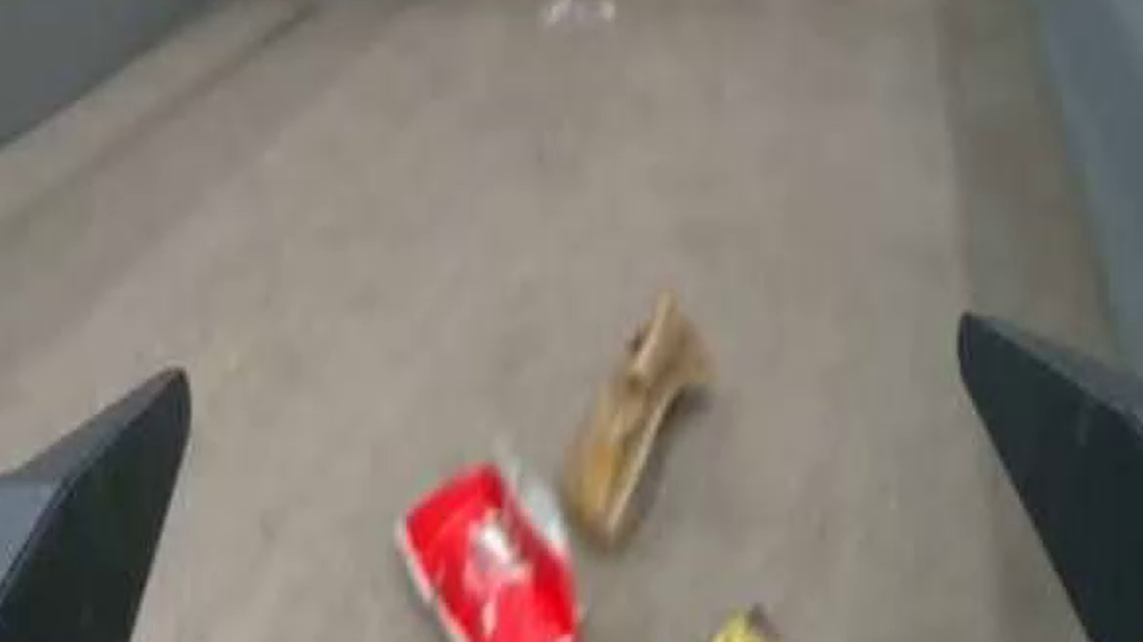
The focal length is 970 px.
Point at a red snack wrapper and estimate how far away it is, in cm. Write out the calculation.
Pixel: (491, 570)
Endpoints: (447, 631), (567, 570)
Size in pixels = sqrt((567 - 447)^2 + (631 - 570)^2) = 135 px
Real size: about 8.4 cm
Distance from the camera = focal length * real size / size in pixels = 970 * 8.4 / 135 = 60.4 cm
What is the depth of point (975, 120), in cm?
119.8
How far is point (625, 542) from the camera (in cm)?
67.7
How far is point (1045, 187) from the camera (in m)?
1.068
